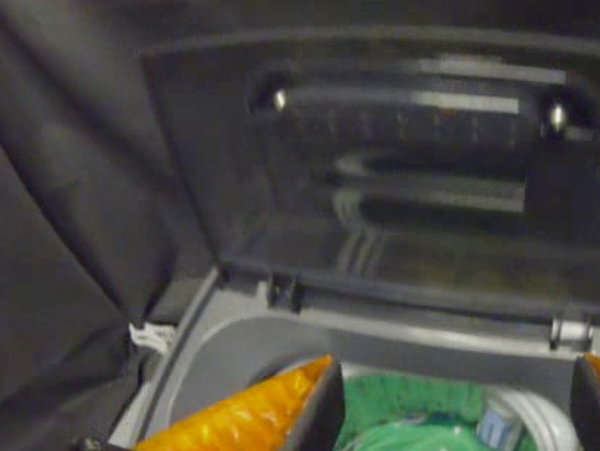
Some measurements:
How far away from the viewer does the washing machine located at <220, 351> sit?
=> It's 397 mm away.
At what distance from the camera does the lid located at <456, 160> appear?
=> The camera is 253 mm from the lid located at <456, 160>.
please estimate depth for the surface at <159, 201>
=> 1007 mm or so.
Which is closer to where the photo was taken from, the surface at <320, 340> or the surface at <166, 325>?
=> The closer one is the surface at <320, 340>.
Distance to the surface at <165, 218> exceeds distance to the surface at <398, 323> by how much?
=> Around 684 mm, I think.
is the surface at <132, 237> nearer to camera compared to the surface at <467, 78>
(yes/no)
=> No
